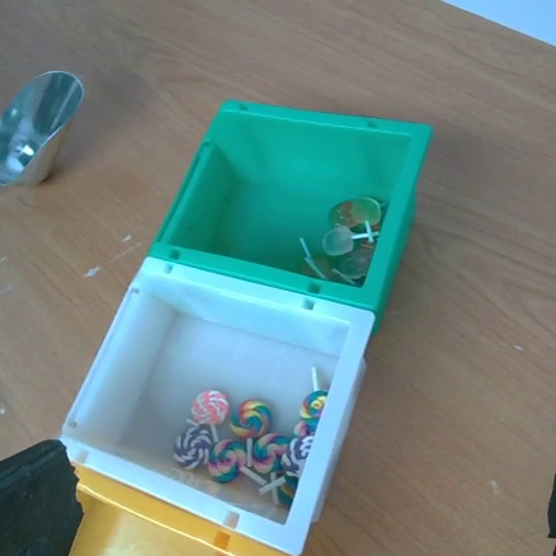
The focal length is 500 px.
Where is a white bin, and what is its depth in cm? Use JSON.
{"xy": [193, 330], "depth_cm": 35.7}
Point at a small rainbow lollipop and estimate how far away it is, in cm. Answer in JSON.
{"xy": [211, 405], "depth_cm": 32.8}
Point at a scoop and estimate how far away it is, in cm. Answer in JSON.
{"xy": [24, 140], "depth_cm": 43.4}
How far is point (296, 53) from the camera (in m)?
0.448
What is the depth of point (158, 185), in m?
0.422
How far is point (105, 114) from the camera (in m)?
0.470
